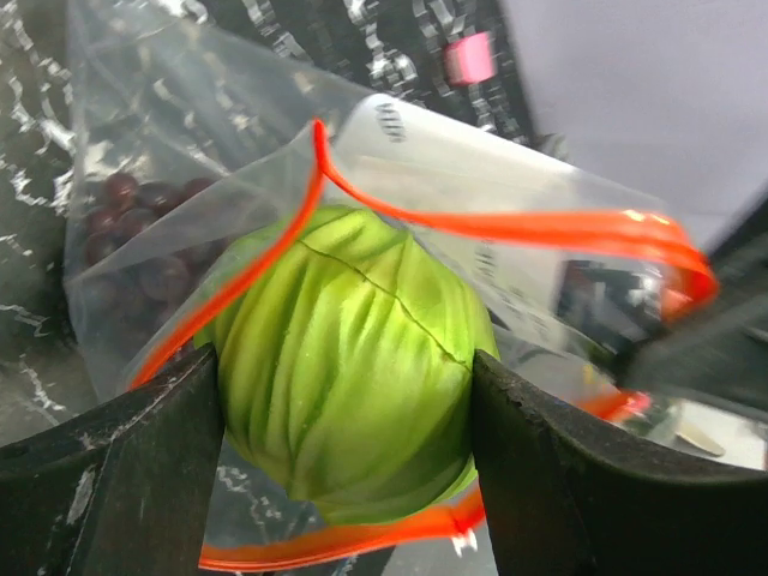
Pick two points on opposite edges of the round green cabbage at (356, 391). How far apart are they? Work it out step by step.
Real size: about 7.0 cm
Edges: (273, 478), (465, 281)
Size in pixels = sqrt((465 - 273)^2 + (478 - 281)^2) = 275 px
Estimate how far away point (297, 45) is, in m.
0.354
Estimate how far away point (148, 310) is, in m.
0.258
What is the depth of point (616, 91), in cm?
61.5
